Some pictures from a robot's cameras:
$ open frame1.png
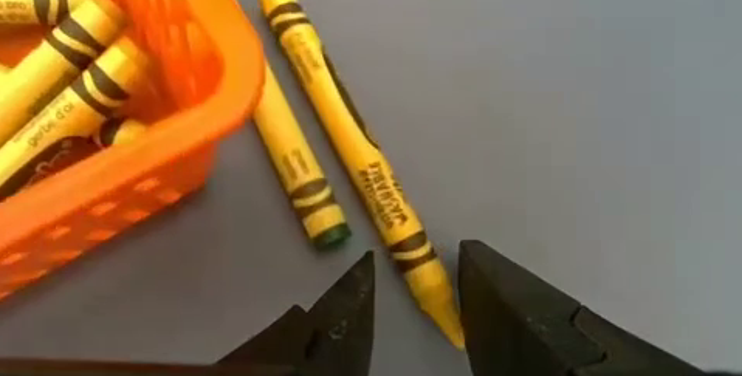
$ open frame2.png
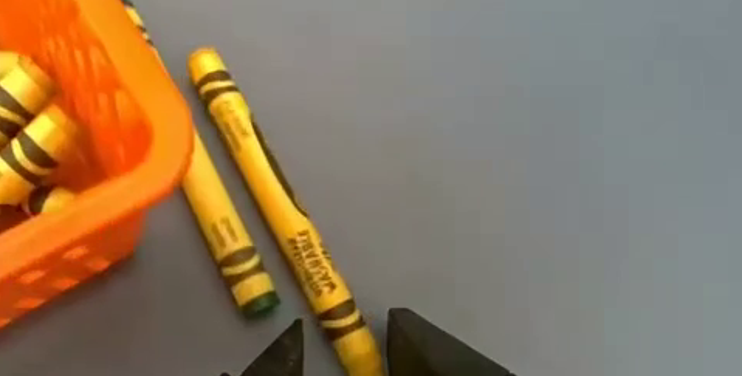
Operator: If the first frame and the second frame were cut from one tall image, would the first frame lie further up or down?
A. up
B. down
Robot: B. down
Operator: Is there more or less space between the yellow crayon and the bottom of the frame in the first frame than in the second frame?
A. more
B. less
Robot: A. more
